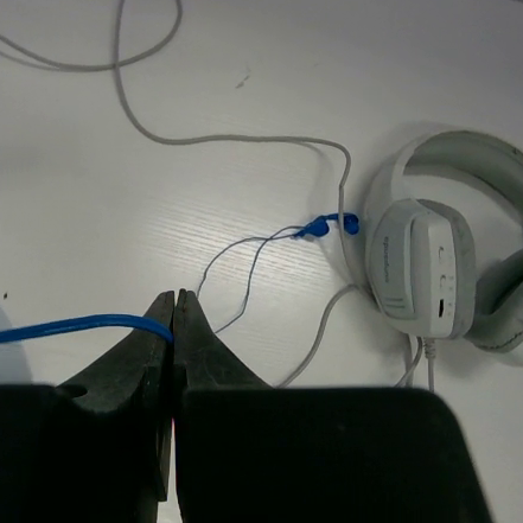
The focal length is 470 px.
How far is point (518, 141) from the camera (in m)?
0.481
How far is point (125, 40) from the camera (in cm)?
45.4
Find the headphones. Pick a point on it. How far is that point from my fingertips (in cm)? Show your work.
Where the fingertips would meet: pixel (178, 302), depth ≈ 14.9 cm
Headphones: pixel (512, 310), depth ≈ 36.0 cm
Ahead = object depth - fingertip depth = 36.0 - 14.9 = 21.1 cm
Right of the fingertips ≈ 25.2 cm
Down from the fingertips ≈ 3.4 cm
Straight-line distance = sqrt(ahead^2 + right^2 + down^2) = sqrt(21.1^2 + 25.2^2 + 3.4^2) = 33.0 cm
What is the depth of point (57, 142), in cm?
42.6
